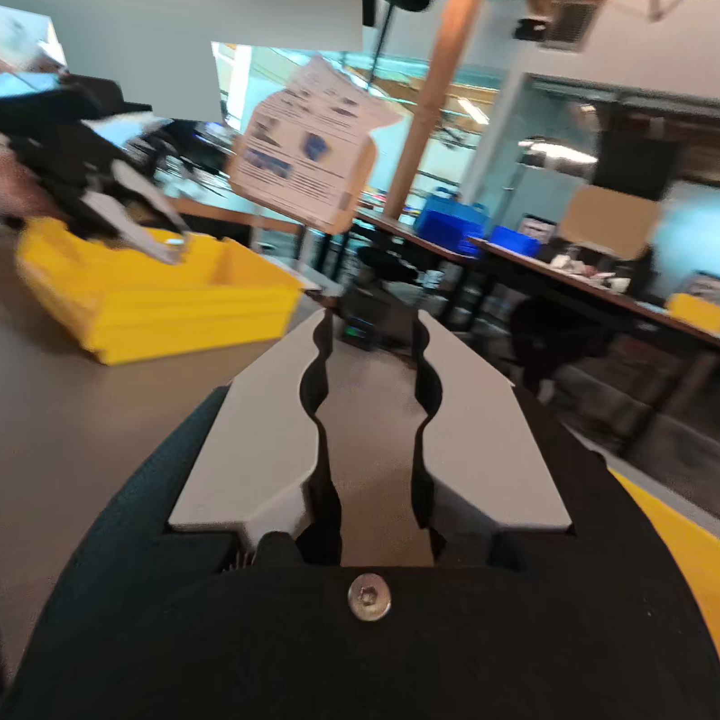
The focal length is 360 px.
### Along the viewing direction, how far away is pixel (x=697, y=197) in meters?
2.9 m

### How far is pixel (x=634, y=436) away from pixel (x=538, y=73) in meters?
3.6 m

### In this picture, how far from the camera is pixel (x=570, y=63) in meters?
3.2 m

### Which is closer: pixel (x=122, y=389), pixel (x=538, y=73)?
pixel (x=122, y=389)

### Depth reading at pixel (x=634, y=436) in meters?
1.8 m

